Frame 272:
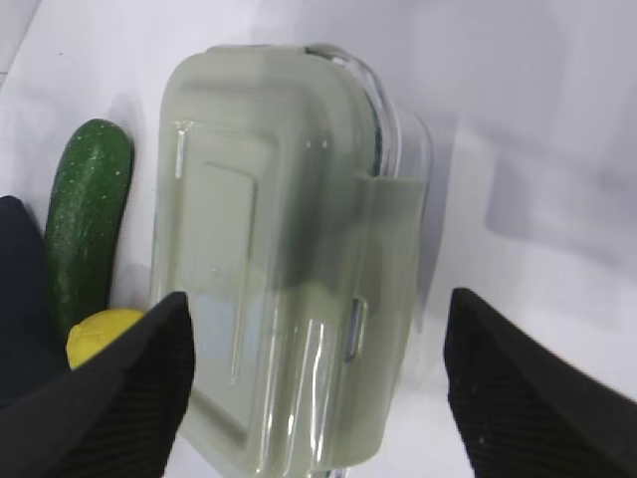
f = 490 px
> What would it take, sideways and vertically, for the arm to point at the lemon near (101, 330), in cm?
Left by 11.9 cm; down by 9.8 cm.
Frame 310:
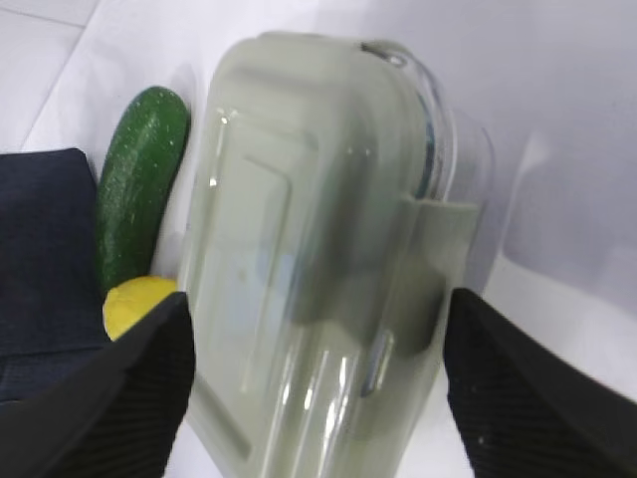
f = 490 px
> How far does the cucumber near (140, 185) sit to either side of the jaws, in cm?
Left by 10.7 cm.
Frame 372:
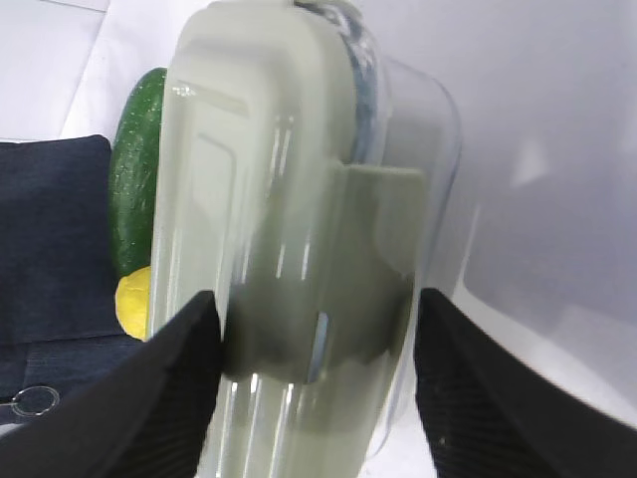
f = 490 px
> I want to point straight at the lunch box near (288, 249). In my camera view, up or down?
Up.
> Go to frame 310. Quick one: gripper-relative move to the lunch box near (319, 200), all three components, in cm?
Right by 0.1 cm; up by 3.0 cm; forward by 0.7 cm.
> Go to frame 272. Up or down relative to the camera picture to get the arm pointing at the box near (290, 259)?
Up.
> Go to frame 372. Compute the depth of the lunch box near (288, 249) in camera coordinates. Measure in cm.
~9.5 cm.
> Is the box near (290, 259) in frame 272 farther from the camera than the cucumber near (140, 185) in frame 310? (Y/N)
N.
